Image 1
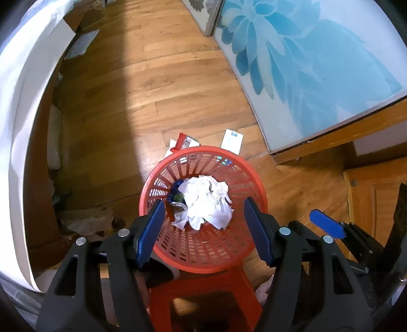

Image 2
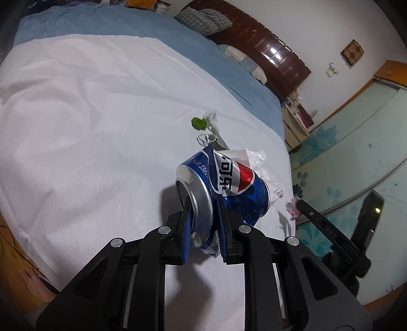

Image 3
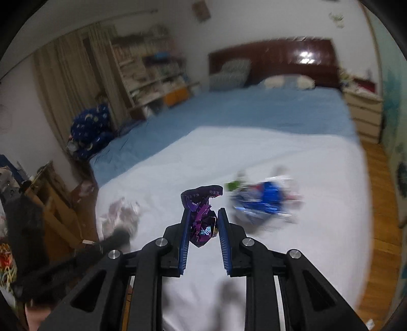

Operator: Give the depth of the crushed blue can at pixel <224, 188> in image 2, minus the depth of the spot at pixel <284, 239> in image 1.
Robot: 2.4 inches.
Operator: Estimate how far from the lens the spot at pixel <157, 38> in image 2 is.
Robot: 23.3 inches.
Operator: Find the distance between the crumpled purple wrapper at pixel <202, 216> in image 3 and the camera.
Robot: 4.8 inches.
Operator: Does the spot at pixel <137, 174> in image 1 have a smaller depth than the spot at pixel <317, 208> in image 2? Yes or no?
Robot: Yes.
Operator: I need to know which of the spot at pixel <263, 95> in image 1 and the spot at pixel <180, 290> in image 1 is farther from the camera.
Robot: The spot at pixel <263, 95> in image 1.
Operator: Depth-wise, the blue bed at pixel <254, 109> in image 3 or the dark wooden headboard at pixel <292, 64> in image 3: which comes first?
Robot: The blue bed.
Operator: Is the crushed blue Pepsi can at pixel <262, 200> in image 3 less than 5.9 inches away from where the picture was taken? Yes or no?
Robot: No.
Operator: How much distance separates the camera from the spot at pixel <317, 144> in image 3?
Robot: 17.2 inches.
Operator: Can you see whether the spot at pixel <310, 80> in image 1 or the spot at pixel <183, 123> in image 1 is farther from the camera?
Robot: The spot at pixel <183, 123> in image 1.
